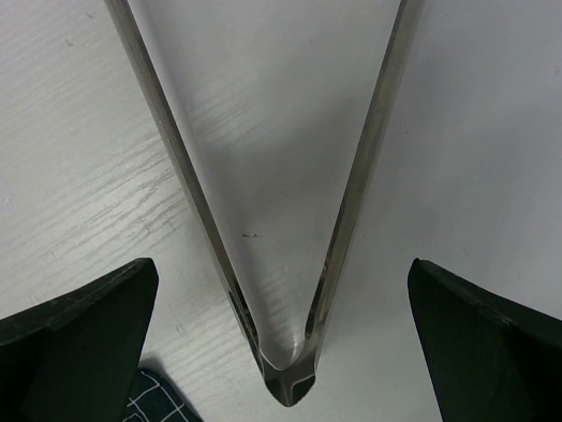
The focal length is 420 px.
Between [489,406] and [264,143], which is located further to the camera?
[264,143]

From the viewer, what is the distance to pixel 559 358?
0.066 metres

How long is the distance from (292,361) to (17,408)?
133 mm

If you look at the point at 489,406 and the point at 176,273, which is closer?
the point at 489,406

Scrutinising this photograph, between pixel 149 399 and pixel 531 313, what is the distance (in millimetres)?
166

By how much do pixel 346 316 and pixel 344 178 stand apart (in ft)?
0.201

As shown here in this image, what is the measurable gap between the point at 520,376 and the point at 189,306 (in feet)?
0.452

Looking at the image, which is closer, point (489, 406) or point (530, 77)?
point (489, 406)

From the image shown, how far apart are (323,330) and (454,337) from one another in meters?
0.087

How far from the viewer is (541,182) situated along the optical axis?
176mm

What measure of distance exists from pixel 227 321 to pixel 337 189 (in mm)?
75

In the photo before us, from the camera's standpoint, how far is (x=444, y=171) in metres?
0.175

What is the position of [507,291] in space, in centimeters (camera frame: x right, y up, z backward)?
(10.0, -3.6, -18.6)

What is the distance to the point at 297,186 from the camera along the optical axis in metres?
0.175

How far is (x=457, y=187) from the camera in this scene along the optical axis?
0.176 meters

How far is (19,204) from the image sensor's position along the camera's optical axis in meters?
0.175

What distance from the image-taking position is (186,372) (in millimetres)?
193

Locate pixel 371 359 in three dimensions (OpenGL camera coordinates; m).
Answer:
(0.041, -0.067, -0.192)

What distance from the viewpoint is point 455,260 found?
18.3cm

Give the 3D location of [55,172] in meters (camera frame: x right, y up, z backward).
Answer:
(-0.093, 0.016, -0.173)

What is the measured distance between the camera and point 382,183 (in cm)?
17.5
